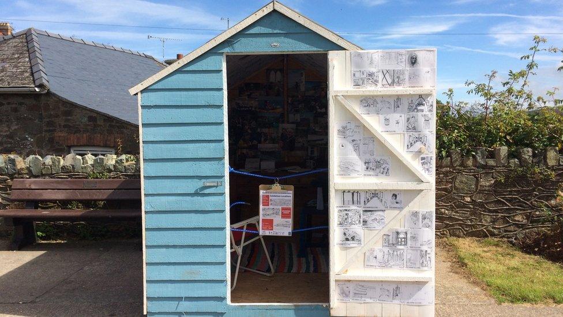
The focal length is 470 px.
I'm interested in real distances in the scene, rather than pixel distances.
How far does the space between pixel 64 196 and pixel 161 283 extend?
365 cm

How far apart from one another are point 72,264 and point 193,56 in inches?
153

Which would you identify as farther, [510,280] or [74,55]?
[74,55]

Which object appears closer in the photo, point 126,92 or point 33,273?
point 33,273

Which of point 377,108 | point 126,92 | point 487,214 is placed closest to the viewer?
point 377,108

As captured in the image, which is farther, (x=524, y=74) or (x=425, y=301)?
(x=524, y=74)

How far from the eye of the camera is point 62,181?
738 centimetres

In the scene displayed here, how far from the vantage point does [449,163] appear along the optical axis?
22.6ft

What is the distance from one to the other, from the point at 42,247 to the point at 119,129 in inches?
132

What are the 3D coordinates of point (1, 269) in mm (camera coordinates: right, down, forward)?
(-3806, 1513, 6344)

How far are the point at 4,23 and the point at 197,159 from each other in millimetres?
13521

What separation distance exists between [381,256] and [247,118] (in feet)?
15.9

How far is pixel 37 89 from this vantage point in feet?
31.3

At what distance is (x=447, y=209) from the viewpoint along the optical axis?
6.97m

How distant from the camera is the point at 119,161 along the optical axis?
752cm

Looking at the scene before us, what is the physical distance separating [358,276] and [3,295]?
13.5 ft

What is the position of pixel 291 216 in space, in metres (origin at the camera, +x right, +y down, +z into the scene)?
(0.11, 0.61, 4.89)

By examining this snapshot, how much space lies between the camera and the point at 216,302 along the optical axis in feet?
14.6

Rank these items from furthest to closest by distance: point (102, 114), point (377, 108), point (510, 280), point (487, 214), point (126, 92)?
point (126, 92) → point (102, 114) → point (487, 214) → point (510, 280) → point (377, 108)

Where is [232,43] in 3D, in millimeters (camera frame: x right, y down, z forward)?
(-452, -1070, 4328)

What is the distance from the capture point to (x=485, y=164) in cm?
681

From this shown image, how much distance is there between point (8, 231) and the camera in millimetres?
7719

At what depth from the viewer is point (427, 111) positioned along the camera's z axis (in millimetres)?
4133
